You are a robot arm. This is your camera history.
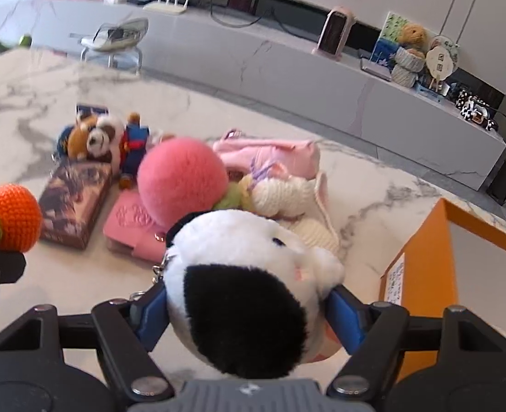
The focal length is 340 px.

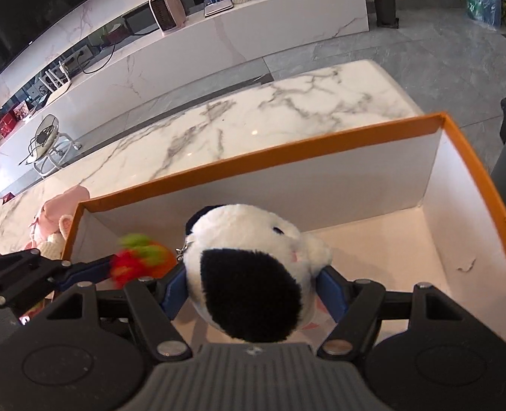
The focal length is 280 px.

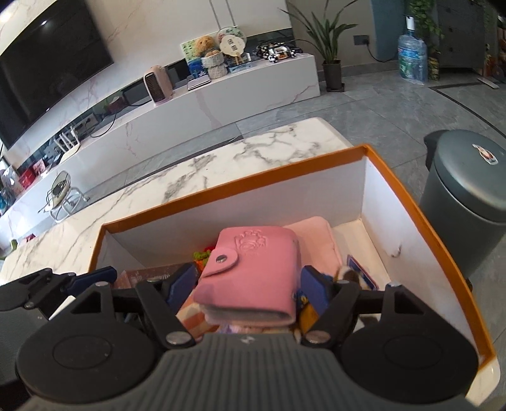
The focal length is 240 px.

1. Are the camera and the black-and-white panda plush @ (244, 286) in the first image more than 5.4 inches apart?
Nope.
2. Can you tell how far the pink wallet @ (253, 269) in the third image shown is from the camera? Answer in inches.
Roughly 7.2 inches.
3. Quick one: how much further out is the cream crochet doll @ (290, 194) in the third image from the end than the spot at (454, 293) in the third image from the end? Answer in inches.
Roughly 4.0 inches.
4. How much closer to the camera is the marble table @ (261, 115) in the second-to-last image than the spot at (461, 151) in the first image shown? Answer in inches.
40.9 inches.
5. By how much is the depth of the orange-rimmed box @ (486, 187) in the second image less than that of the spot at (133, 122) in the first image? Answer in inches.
9.0 inches.
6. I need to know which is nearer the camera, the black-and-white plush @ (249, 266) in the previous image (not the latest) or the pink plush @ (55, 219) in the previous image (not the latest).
The black-and-white plush.
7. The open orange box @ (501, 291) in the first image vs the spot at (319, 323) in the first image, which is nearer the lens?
The spot at (319, 323) in the first image.
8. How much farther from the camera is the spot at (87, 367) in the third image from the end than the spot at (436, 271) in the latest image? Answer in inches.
3.1 inches.
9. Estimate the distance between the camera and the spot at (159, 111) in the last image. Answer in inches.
Roughly 49.6 inches.
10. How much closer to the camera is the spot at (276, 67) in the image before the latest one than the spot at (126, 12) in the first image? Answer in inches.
7.5 inches.
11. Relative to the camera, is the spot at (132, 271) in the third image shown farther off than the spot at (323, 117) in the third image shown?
Nope.
